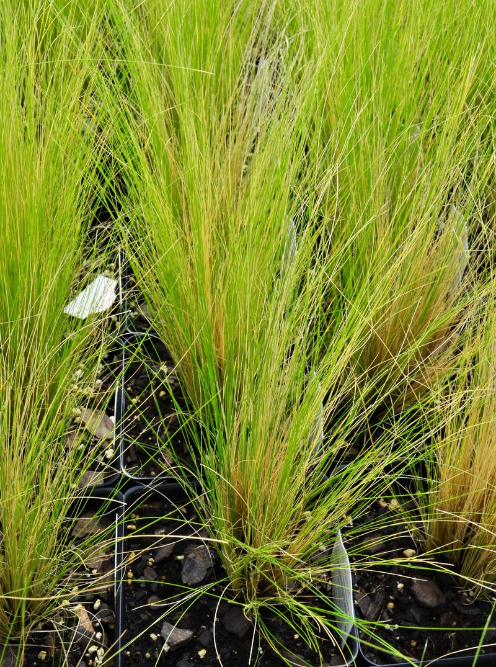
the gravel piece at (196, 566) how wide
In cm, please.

1.7

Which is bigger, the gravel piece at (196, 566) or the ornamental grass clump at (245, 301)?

ornamental grass clump

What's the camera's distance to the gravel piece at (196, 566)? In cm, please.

64.1

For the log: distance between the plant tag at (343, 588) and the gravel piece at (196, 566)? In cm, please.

9.3

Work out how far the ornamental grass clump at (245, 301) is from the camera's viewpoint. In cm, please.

64.7

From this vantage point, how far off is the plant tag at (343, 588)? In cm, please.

62.0

